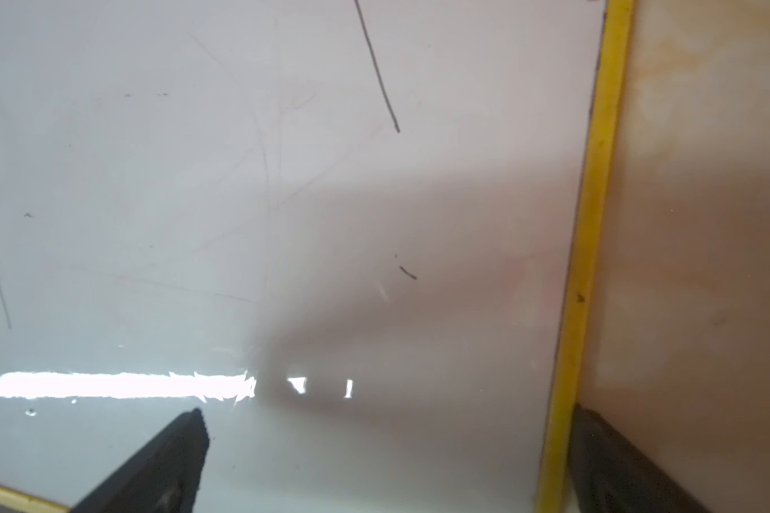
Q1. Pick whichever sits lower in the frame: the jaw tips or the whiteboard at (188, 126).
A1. the jaw tips

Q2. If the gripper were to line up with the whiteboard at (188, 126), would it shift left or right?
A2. left

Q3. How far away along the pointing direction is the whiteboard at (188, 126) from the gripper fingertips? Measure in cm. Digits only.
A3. 5.5

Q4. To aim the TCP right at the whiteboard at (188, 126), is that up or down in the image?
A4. up

